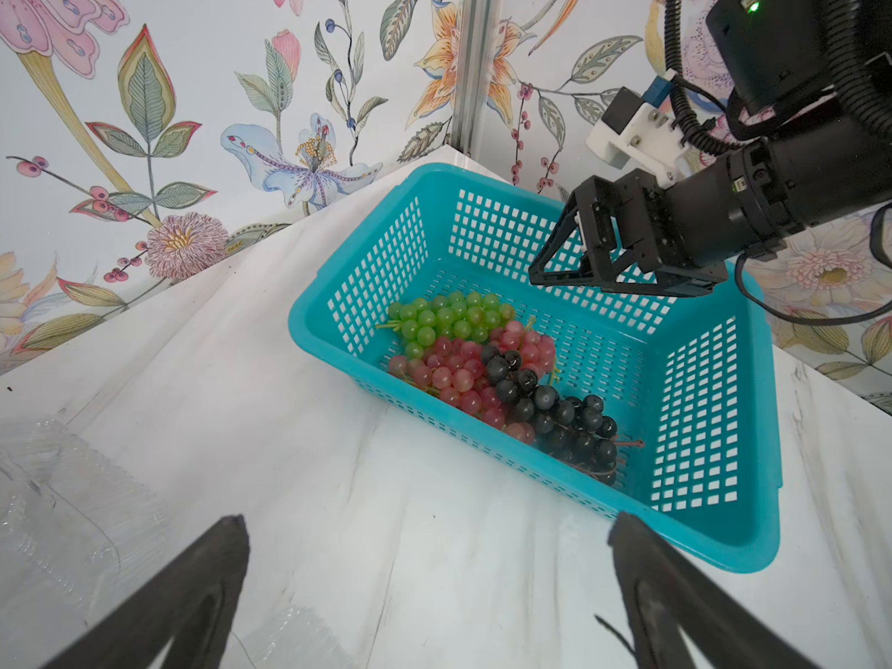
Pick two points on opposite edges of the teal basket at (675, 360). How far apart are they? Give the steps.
True span ≈ 35.5 cm
Edge pixels: (337, 250), (779, 449)
Span in pixels = √((779 − 337)² + (449 − 250)²) = 485 px
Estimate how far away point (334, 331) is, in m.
0.335
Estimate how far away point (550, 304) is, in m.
0.439
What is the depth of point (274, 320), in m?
0.416
